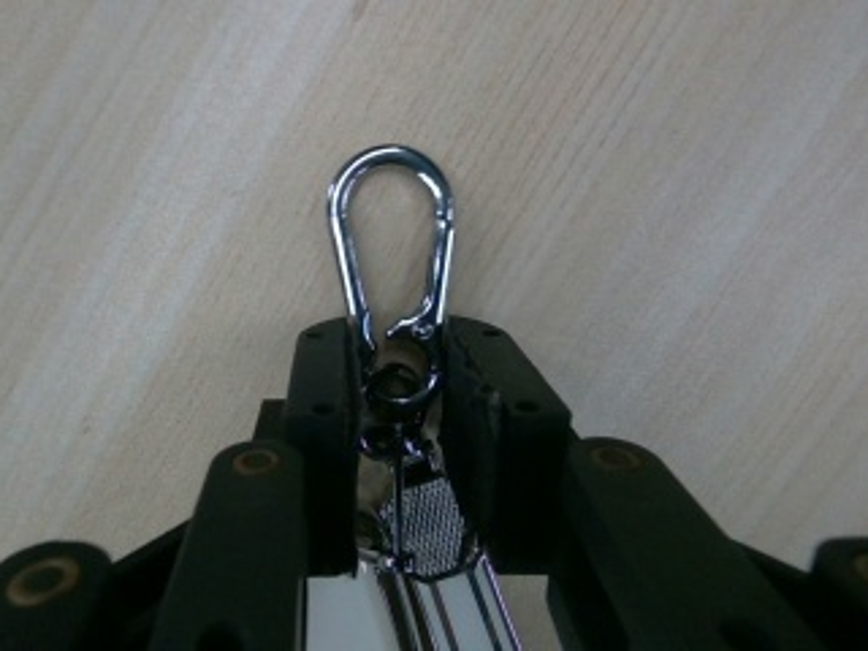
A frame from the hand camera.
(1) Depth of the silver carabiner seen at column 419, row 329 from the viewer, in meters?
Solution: Around 0.091 m.
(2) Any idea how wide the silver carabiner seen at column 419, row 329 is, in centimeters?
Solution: Best guess: 1.8 cm.
